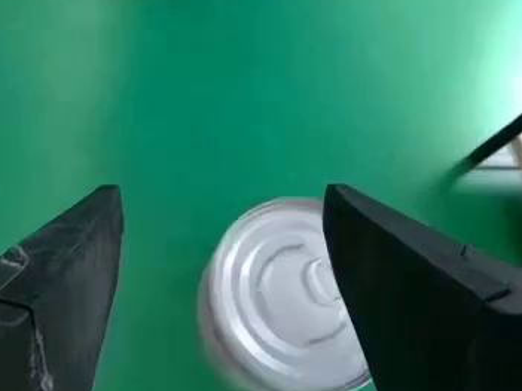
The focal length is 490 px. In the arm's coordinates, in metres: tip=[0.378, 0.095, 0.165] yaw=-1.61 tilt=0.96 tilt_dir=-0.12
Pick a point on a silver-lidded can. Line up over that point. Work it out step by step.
Silver-lidded can: pixel (287, 296)
Spot straight below the gripper: (169, 350)
Offset right in the picture: about 0.047 m
Offset up in the picture: about 0.014 m
Picture right, in the arm's axes = (cos(yaw), sin(yaw)) = (cos(-1.61), sin(-1.61)) = (-0.039, -0.999)
Picture up, in the arm's axes = (-sin(yaw), cos(yaw)) = (0.999, -0.039)
Move = offset right * picture right + offset up * picture up = 0.047 * (-0.039, -0.999) + 0.014 * (0.999, -0.039) = (0.012, -0.047) m
Target = tip + move = (0.378, 0.095) + (0.012, -0.047) = (0.390, 0.048) m
Distance to move = sqrt(0.012^2 + (-0.047)^2) = 0.049 m
Already lined up (within 0.02 m)? 0.049 >= 0.02, so no
